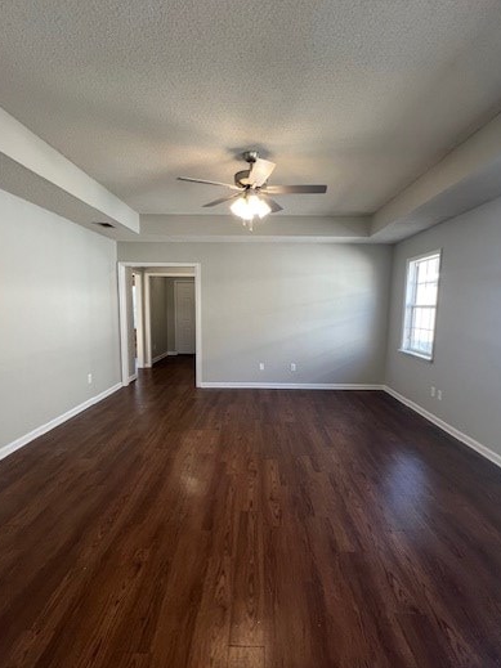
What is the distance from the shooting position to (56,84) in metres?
2.05

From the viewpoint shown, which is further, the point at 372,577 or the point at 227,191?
the point at 227,191

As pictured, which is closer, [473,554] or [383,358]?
[473,554]

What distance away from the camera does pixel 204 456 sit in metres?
3.07

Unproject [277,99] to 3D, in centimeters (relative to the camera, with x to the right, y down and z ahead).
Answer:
(17, -147, 218)

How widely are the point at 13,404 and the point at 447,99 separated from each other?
166 inches

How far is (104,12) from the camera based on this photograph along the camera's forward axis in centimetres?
157

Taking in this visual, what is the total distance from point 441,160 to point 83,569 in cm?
403

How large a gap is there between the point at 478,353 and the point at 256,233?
320cm

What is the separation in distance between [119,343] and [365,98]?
4752 mm

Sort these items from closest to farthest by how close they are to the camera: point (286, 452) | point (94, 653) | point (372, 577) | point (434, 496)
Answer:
point (94, 653), point (372, 577), point (434, 496), point (286, 452)

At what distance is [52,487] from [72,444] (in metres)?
0.82

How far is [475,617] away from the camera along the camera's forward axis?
145 cm

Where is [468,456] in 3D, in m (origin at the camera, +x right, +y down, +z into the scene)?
(2.06, 1.17, 3.11)

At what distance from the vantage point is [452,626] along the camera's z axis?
141 cm

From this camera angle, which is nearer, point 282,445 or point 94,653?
point 94,653

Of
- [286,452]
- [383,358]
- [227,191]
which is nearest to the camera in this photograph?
[286,452]

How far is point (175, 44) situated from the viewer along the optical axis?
1.75 m

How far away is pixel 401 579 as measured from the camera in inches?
65.4

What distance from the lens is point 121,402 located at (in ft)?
15.6

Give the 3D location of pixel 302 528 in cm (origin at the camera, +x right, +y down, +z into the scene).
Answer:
(33, 124, 206)

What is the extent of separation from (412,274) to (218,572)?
4594 mm

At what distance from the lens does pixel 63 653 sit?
4.15 feet
